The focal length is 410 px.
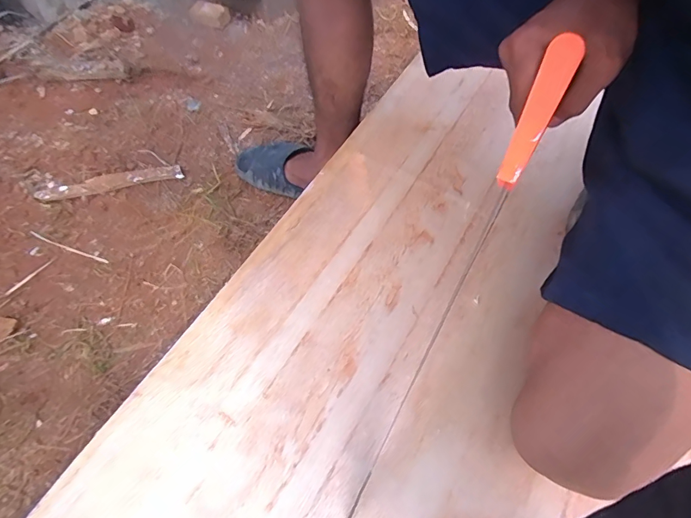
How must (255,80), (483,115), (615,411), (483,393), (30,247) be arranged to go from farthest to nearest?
(255,80) → (30,247) → (483,115) → (483,393) → (615,411)

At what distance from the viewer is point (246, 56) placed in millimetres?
1111

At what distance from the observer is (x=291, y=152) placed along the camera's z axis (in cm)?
81.7

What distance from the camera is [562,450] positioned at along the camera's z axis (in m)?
0.320

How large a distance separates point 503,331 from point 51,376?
2.114 feet

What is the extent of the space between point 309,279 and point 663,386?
349 mm

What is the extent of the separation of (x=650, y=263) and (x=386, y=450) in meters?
0.278

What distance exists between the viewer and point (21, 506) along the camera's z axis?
0.526 meters

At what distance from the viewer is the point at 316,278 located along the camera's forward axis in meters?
0.506

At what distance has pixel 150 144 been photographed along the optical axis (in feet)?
2.952

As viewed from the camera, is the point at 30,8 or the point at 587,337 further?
the point at 30,8

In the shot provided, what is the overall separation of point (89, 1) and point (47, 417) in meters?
1.195

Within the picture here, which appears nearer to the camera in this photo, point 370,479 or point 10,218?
point 370,479

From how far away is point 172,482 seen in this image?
38.0 cm

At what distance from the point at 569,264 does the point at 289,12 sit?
1146 mm

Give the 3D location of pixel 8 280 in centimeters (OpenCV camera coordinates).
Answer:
(-57.1, 3.6, 70.2)

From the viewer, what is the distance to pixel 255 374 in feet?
1.438

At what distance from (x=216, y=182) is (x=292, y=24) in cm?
63.5

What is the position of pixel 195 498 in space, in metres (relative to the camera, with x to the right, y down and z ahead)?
(-0.135, 0.216, 0.375)

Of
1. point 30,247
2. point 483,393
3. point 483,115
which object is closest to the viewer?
point 483,393

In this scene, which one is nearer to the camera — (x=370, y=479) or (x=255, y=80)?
(x=370, y=479)

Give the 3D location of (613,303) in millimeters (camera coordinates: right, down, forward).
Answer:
(208, 35, 322)

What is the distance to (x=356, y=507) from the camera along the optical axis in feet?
1.226
